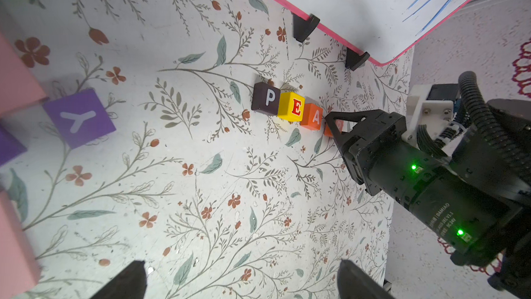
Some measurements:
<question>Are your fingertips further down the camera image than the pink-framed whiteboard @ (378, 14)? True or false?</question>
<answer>True</answer>
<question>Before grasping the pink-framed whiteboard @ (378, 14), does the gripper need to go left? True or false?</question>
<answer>False</answer>
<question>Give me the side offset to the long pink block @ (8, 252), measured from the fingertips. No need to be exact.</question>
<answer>Left: 6 inches</answer>
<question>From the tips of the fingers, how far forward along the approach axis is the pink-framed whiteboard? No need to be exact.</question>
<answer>10 inches</answer>
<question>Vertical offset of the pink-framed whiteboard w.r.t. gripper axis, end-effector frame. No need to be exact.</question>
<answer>Up: 5 inches</answer>
